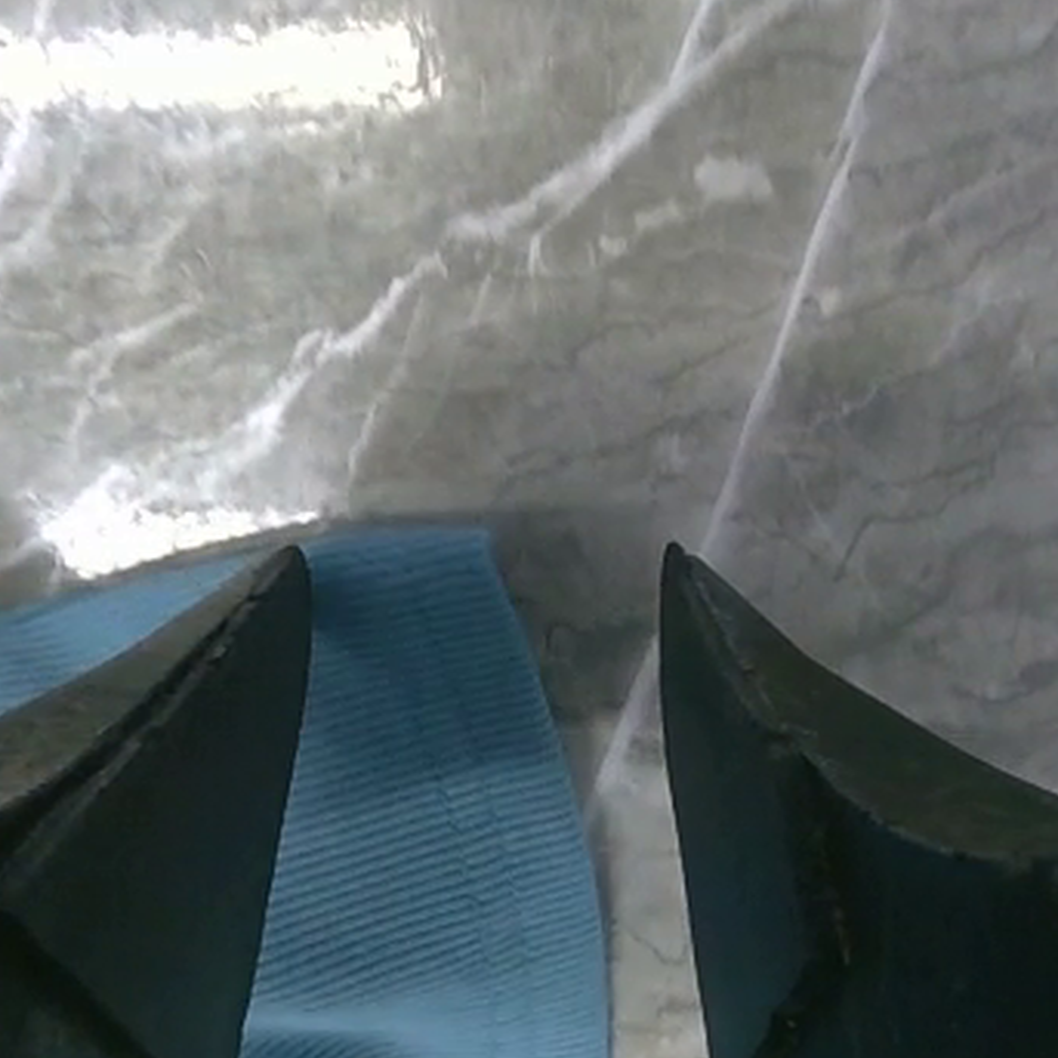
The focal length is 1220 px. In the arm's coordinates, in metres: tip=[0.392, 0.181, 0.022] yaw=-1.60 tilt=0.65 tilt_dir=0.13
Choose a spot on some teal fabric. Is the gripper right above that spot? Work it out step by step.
Teal fabric: pixel (424, 1041)
Spot straight below the gripper: (486, 566)
Error right in the picture: about -0.008 m
Error up in the picture: about -0.068 m
Picture right, in the arm's axes = (cos(yaw), sin(yaw)) = (cos(-1.60), sin(-1.60)) = (-0.029, -1.000)
Picture up, in the arm's axes = (-sin(yaw), cos(yaw)) = (1.000, -0.029)
Move = error right * picture right + error up * picture up = -0.008 * (-0.029, -1.000) + (-0.068) * (1.000, -0.029) = (-0.068, 0.010) m
New position = tip + move = (0.392, 0.181) + (-0.068, 0.010) = (0.324, 0.191) m
Distance to move = sqrt((-0.068)^2 + 0.010^2) = 0.069 m
Lined up (within 0.02 m)? 0.069 >= 0.02, so no
